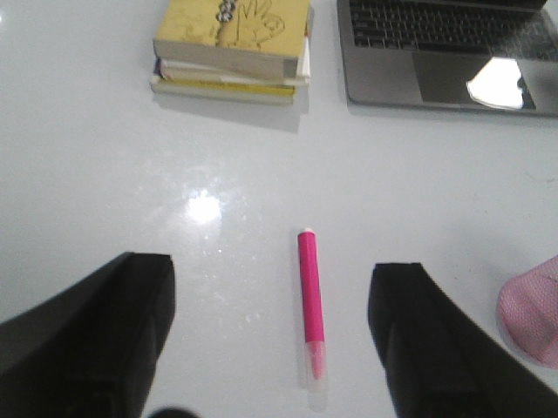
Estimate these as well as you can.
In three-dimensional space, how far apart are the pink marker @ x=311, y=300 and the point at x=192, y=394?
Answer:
113mm
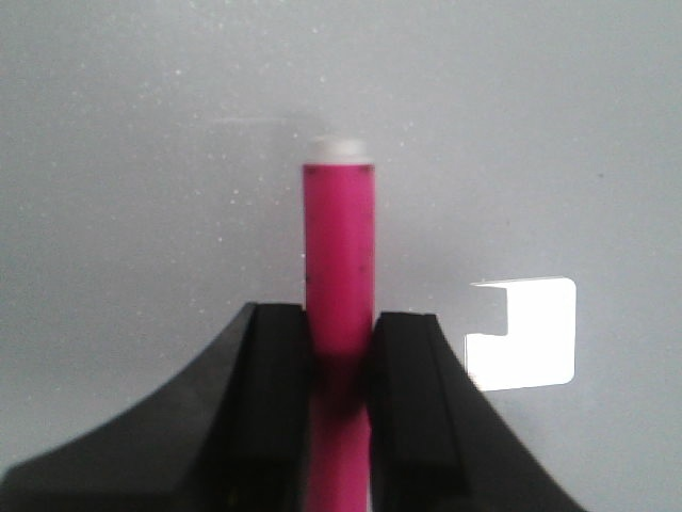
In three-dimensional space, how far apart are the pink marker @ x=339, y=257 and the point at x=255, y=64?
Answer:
48mm
